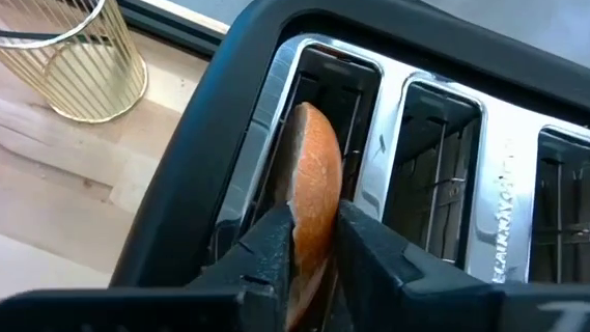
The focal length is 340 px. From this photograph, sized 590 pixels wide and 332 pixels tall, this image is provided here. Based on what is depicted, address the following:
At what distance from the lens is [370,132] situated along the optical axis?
0.122 meters

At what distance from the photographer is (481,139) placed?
5.15 inches

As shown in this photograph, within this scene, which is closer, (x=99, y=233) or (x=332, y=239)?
(x=332, y=239)

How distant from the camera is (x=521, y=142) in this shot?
0.439 ft

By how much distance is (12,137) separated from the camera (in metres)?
0.246

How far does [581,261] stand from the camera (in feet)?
0.437

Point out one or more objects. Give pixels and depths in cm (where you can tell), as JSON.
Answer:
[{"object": "toaster", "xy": [455, 132], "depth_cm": 14.3}, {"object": "bread ring", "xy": [310, 200]}]

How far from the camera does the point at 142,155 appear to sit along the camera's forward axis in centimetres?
25.9

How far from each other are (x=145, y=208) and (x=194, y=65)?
216 millimetres

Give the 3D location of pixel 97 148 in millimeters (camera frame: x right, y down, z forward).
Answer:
(-151, -13, 255)

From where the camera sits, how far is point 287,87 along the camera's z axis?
0.117 m

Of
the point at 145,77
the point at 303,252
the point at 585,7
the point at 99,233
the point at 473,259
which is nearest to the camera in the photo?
the point at 303,252

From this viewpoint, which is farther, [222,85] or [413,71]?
[413,71]

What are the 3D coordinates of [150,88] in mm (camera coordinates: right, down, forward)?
(-119, -64, 275)

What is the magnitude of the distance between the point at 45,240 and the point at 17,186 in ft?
0.149

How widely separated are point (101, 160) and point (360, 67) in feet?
0.704

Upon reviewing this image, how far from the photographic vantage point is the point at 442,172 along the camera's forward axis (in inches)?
5.51

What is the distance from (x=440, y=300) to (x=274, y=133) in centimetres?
7.4
